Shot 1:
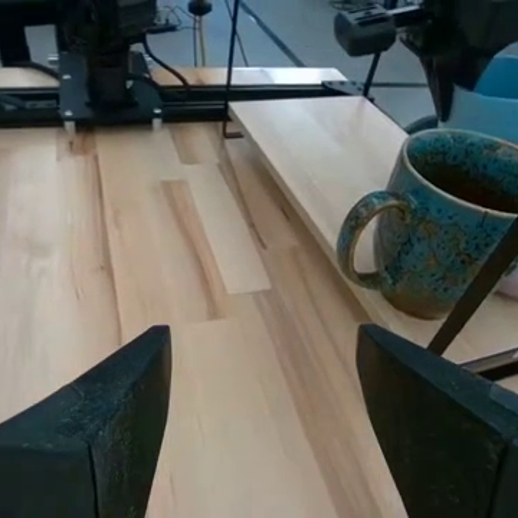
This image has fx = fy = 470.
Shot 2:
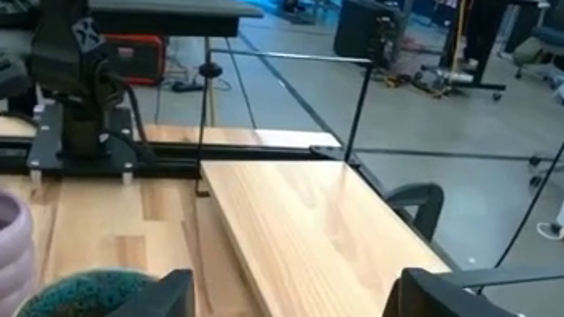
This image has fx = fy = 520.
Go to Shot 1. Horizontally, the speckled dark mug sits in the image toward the right.
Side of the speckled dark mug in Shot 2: left.
